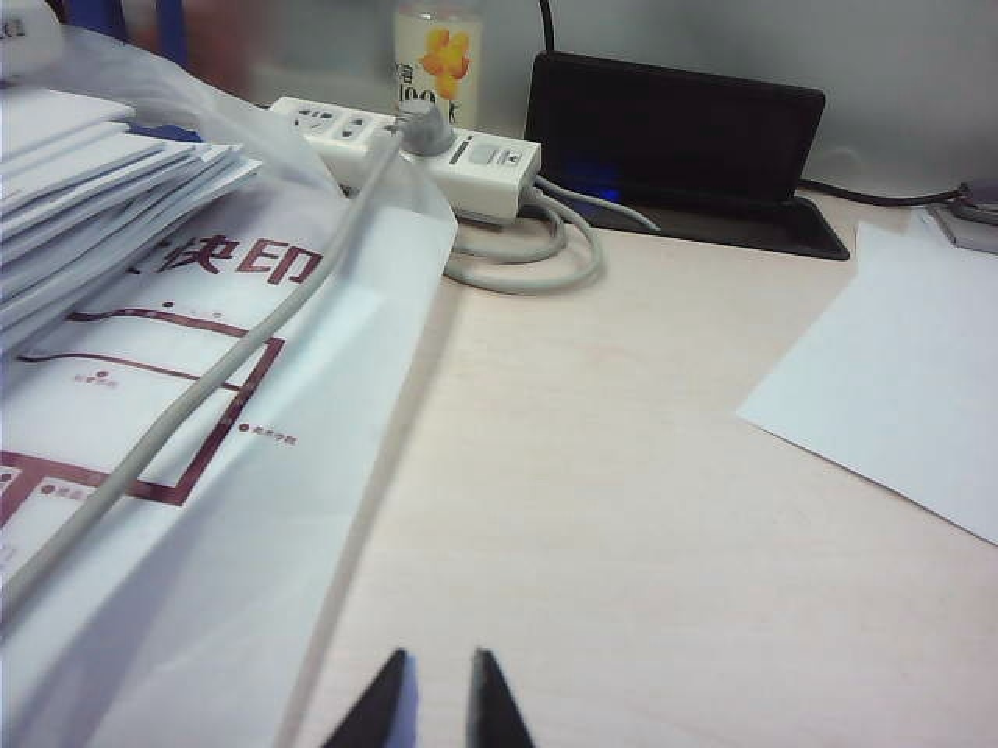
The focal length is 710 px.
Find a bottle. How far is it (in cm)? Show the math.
Pixel: (438, 31)
Opposite edges: (395, 64), (479, 64)
Size in pixels = 479 - 395 = 84 px
Real size: about 6.0 cm
Distance from the camera = focal length * real size / size in pixels = 710 * 6.0 / 84 = 50.7 cm
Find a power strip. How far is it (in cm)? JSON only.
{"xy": [484, 175], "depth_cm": 45.3}
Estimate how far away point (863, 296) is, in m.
0.468
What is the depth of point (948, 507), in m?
0.315
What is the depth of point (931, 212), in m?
0.606
